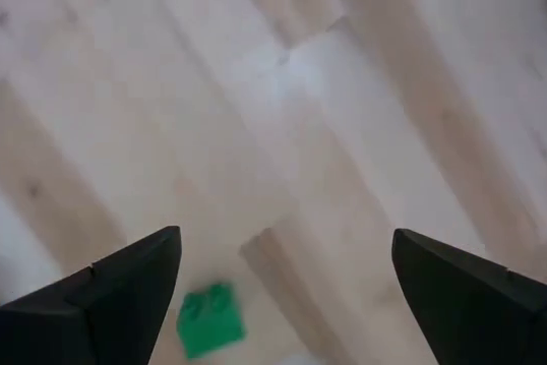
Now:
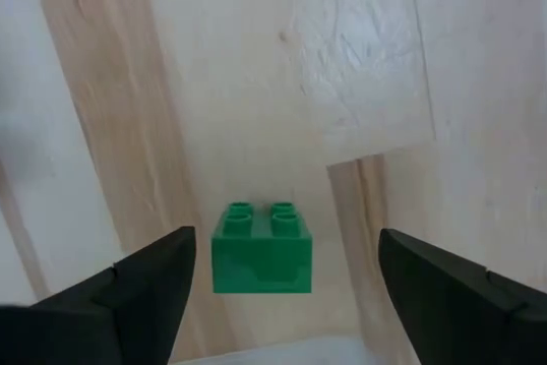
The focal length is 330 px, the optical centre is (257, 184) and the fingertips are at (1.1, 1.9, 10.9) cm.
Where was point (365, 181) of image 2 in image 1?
[267, 251]
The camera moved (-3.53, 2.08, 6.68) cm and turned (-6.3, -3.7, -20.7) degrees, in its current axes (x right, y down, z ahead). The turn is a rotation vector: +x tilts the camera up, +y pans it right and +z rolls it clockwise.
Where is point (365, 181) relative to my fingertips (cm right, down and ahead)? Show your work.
In image 1: (267, 251)
Lens distortion: small
Corrected for the turn = (267, 251) rotated by (6.3, 3.7, 20.7) degrees = (270, 218)
Disparity in x = 270 - 365 = -95 px
Pixels from centre = 270 - 257 = 13 px
Depth = (focal length · move right - pixels from centre · move ahead) / disparity = (330 · (-3.53) - 13 · 6.68) / (-95) = (-1164.9 - 86.84) / (-95) = -1251.74 / (-95) = 13.2 cm
Right of the camera = (x - centre x) · depth / focal length = (365 - 257) · 13.2 / 330 = 4.3 cm
Down from the camera = (y - centre y) · depth / focal length = (181 - 184) · 13.2 / 330 = -0.1 cm
Offset = (right, down, depth) - fingertips = (4.3, -0.1, 13.2) - (1.1, 1.9, 10.9) = (3.2, -2.0, 2.3) cm
Between the fingers? no
